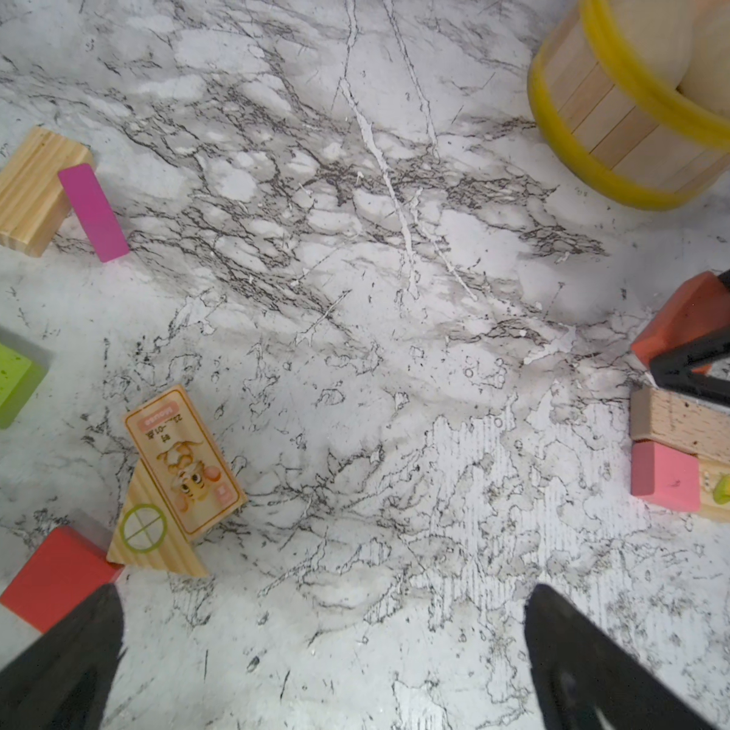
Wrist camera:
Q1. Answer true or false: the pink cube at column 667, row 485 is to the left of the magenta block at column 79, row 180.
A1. False.

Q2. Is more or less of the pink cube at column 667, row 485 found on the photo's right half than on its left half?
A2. More.

